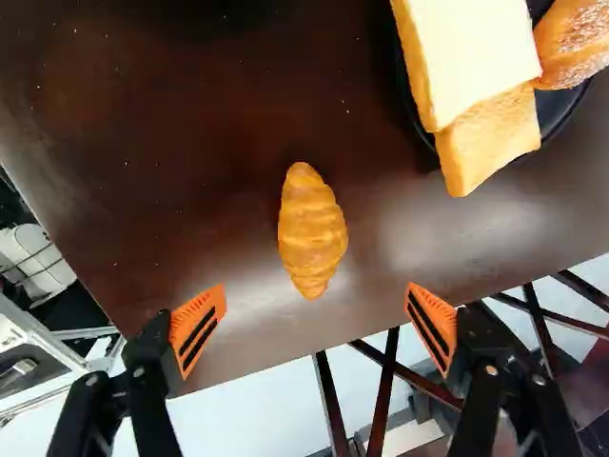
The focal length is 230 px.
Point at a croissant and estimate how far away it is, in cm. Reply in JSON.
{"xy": [312, 230], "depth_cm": 19.3}
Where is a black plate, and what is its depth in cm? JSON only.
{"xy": [567, 103], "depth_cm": 23.2}
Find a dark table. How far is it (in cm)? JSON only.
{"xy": [143, 181], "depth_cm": 17.9}
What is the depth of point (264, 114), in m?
0.180
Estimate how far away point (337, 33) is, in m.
0.168
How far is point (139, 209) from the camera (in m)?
0.188
